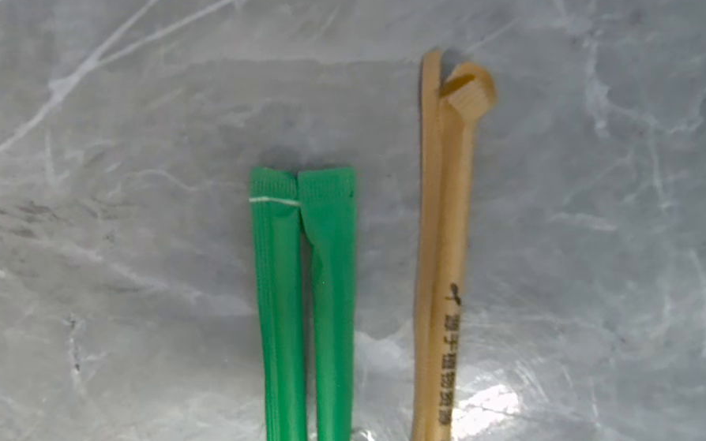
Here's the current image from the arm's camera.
Question: camera to the spot at (x=705, y=271) distance pls
A rough figure will do.
Answer: It's about 15 cm away.

Question: Determine whether the spot at (x=12, y=123) is located at a distance greater than 9 cm from the camera. Return a boolean.
Answer: True

Question: Calculate the distance from the spot at (x=204, y=257) to the spot at (x=705, y=271). A rough figure will do.
Answer: It comes to 12 cm.

Question: Need depth of the spot at (x=204, y=257) from the camera. A rough figure will do.
Answer: It's about 13 cm away.

Question: Depth estimate for the spot at (x=290, y=409), please. A rough figure will do.
Answer: Roughly 13 cm from the viewpoint.

Question: Camera distance of the spot at (x=557, y=315)? A rough figure will do.
Answer: Depth: 14 cm.

